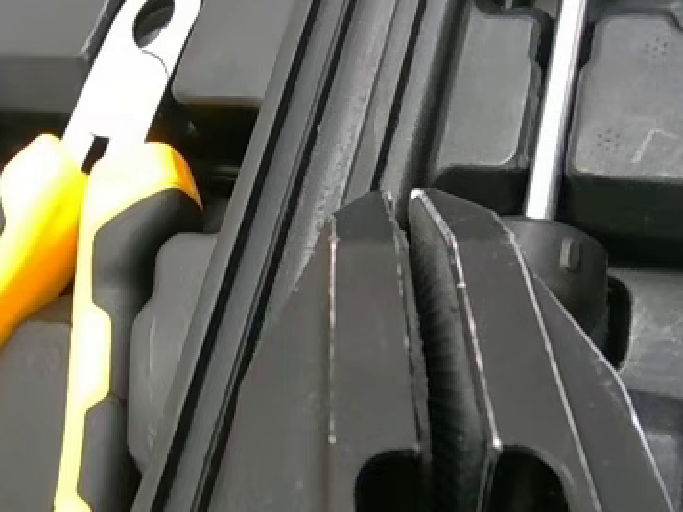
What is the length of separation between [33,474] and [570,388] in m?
0.087

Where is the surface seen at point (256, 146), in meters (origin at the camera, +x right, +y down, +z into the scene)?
(-0.013, -0.017, 0.113)

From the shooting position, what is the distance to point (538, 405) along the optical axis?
61mm

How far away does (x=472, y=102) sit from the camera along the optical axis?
11.2 centimetres

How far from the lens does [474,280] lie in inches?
2.84

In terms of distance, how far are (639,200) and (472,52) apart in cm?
3.5

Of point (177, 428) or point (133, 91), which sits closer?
point (177, 428)

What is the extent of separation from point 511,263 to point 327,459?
0.099 ft

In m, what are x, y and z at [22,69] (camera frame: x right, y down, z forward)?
(-0.062, -0.036, 0.147)

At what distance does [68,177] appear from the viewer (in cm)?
13.1

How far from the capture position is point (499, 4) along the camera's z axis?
5.14 inches

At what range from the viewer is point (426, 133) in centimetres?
11.1

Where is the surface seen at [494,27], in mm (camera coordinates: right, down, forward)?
(24, -35, 115)

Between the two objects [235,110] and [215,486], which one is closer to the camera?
[215,486]

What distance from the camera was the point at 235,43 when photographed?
0.129 meters

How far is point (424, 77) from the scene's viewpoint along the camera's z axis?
11.2 cm

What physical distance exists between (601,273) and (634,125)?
21 mm

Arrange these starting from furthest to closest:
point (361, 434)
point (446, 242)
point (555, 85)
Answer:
1. point (555, 85)
2. point (446, 242)
3. point (361, 434)

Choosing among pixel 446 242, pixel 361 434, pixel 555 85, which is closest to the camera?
pixel 361 434

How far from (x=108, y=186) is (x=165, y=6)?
0.139 ft

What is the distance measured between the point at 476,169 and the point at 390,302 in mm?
43

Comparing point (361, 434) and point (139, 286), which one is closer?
point (361, 434)

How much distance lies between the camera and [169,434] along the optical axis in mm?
101
